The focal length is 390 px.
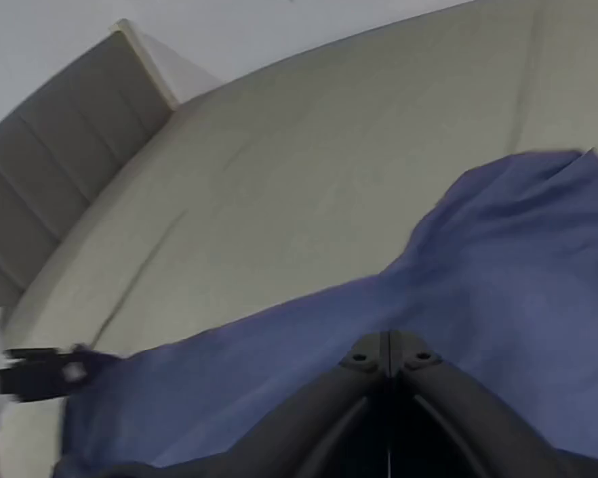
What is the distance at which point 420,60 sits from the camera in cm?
61.2

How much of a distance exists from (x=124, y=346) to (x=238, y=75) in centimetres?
96.1

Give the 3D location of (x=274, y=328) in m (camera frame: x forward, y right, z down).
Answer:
(0.369, -0.025, 0.086)

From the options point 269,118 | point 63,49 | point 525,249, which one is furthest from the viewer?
point 63,49

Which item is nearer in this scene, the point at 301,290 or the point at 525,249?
the point at 525,249

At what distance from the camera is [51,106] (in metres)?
0.933

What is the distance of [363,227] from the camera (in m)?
0.398

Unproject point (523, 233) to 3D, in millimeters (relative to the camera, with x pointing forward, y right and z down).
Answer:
(279, 183, 0)

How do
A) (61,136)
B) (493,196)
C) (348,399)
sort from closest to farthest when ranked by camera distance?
(348,399) → (493,196) → (61,136)

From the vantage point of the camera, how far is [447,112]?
0.462 meters

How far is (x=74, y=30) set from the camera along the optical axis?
1.247m

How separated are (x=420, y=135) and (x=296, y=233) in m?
0.199

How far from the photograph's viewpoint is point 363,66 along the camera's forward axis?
0.713 meters

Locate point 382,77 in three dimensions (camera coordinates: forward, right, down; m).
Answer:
(0.633, 0.144, -0.289)

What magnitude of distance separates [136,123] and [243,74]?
1.283 feet

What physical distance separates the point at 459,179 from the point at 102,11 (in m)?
1.402

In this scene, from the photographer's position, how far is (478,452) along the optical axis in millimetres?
59

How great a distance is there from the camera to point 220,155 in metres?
0.745

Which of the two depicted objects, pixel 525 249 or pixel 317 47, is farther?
pixel 317 47

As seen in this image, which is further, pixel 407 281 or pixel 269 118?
pixel 269 118

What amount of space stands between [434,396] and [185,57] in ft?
4.408

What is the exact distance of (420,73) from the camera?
57.8 cm

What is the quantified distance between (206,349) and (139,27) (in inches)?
47.58
